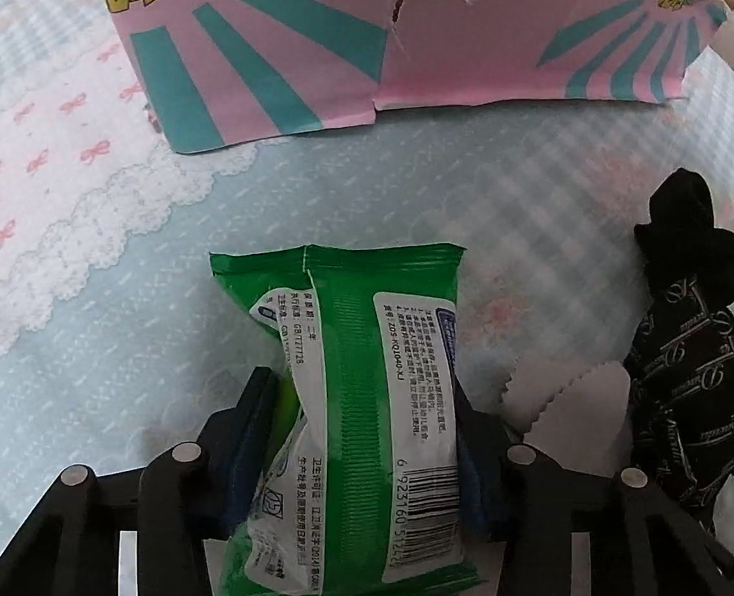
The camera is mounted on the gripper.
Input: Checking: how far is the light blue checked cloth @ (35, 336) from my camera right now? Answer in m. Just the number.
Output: 0.111
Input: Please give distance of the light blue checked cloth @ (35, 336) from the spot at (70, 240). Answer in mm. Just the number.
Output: 41
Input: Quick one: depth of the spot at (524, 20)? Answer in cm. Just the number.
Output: 11.0
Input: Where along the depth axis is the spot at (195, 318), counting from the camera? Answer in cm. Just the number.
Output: 12.2
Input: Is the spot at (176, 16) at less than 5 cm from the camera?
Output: nope
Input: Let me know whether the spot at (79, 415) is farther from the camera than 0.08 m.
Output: yep
